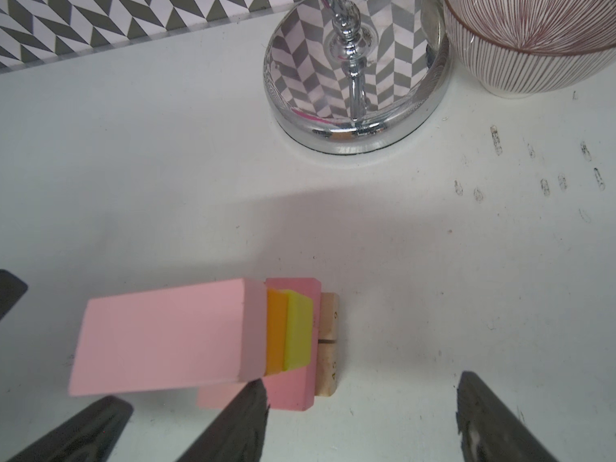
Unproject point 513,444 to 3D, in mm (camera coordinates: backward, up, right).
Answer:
(-53, -46, 47)

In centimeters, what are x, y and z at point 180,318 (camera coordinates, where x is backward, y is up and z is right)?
(-9.5, -2.7, -4.0)

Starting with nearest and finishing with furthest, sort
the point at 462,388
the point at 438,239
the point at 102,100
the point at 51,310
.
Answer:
the point at 462,388 → the point at 438,239 → the point at 51,310 → the point at 102,100

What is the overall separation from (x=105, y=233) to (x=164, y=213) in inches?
2.10

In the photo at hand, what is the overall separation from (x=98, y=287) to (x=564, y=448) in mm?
313

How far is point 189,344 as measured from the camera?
0.298 ft

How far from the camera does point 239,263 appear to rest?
0.202 metres

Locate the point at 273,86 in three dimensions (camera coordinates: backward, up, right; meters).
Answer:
(-0.228, 0.107, -0.024)

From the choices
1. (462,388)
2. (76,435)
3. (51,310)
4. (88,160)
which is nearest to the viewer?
(462,388)

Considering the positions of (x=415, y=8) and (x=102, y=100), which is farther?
(x=102, y=100)

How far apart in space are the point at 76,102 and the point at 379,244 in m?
0.352

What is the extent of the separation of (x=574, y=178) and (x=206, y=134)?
28.1 cm

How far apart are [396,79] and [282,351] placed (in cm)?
18.7

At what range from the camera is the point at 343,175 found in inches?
7.88

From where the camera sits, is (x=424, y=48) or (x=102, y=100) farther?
(x=102, y=100)

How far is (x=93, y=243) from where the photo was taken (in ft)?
0.830

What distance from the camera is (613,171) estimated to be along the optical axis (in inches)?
5.45

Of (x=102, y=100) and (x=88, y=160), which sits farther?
(x=102, y=100)

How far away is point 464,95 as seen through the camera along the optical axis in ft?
0.620

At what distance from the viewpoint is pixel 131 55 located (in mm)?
336

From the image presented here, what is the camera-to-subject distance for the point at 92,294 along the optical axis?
23.4 centimetres

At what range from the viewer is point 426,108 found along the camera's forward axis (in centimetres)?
18.8

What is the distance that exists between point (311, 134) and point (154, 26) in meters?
0.262
